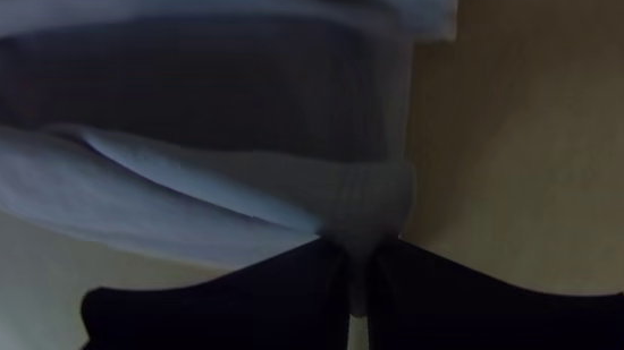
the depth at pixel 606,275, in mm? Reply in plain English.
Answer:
The camera is separated from pixel 606,275 by 195 mm.
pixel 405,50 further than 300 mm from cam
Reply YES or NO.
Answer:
NO
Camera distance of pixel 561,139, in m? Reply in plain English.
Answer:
Relative to the camera, pixel 561,139 sits at a depth of 0.165 m.
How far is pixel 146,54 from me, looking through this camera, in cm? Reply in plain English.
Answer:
From the lens, pixel 146,54 is about 15.6 cm away.
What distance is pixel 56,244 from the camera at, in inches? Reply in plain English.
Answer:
The distance from the camera to pixel 56,244 is 9.1 in.
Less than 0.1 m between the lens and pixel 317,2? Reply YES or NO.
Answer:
NO
